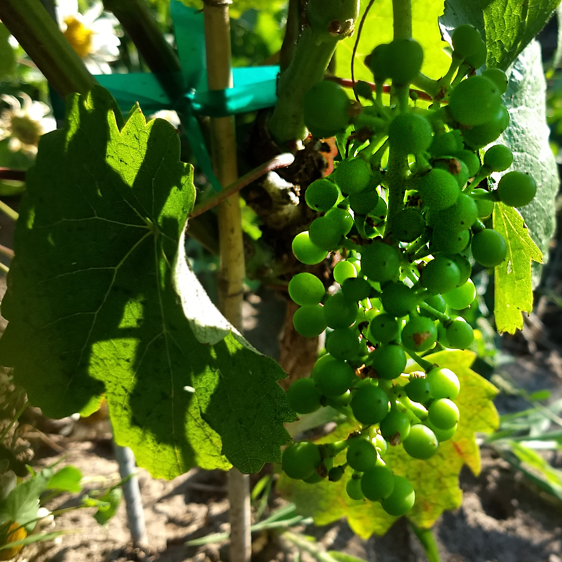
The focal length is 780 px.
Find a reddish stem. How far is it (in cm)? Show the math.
Position in the image: (242, 182)
Edges: (189, 214), (291, 153)
Apparent size = sqrt((291 - 189)**2 + (214 - 153)**2) = 119 px
Physical size ~ 2.9 cm
Depth = focal length * physical size / apparent size = 780 * 2.9 / 119 = 19.0 cm
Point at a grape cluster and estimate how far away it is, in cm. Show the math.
Position in the image: (396, 258)
Edges: (354, 498), (457, 29)
Apparent size = sqrt((457 - 354)**2 + (498 - 29)**2) = 480 px
Physical size ~ 10.1 cm
Depth = focal length * physical size / apparent size = 780 * 10.1 / 480 = 16.4 cm
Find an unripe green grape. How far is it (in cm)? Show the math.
Position in the image: (326, 109)
Edges: (325, 137), (327, 79)
Apparent size = sqrt((327 - 325)**2 + (137 - 79)**2) = 58 px
Physical size ~ 1.1 cm
Depth = focal length * physical size / apparent size = 780 * 1.1 / 58 = 14.8 cm
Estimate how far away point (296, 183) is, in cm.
21.4
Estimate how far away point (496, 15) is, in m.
0.191
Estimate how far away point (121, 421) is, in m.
0.207
